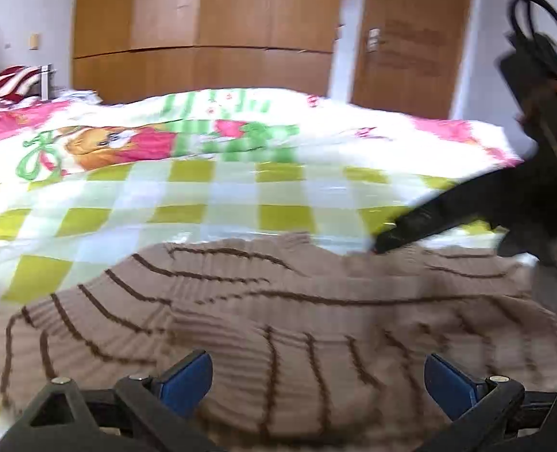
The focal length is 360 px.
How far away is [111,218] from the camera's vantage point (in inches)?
14.08

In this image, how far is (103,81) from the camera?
6.371 ft

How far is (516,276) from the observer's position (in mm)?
281

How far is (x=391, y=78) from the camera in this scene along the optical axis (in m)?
2.566

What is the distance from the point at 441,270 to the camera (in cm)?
29.3

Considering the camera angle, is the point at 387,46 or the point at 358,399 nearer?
the point at 358,399

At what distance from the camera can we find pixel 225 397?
6.92 inches

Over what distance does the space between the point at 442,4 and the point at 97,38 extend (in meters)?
2.484

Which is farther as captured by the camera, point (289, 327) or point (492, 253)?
point (492, 253)

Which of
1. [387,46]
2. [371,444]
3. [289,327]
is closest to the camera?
[371,444]

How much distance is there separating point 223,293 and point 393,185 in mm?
295

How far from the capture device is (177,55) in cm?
192.4

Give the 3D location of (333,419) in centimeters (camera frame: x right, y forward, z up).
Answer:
(2.7, 16.9, -10.1)

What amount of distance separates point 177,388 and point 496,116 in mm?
2783

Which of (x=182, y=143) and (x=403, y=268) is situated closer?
(x=403, y=268)

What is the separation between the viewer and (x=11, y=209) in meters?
0.363

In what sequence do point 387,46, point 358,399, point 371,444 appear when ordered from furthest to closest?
point 387,46
point 358,399
point 371,444

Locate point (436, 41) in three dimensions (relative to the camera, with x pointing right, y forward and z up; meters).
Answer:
(1.202, 2.422, 1.534)

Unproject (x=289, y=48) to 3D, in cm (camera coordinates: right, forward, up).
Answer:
(3.8, 196.8, 106.5)

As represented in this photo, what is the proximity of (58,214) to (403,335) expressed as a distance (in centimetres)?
37.3

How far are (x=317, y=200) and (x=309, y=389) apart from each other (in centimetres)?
26.0

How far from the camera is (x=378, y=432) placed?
0.528ft

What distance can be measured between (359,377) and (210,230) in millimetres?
200
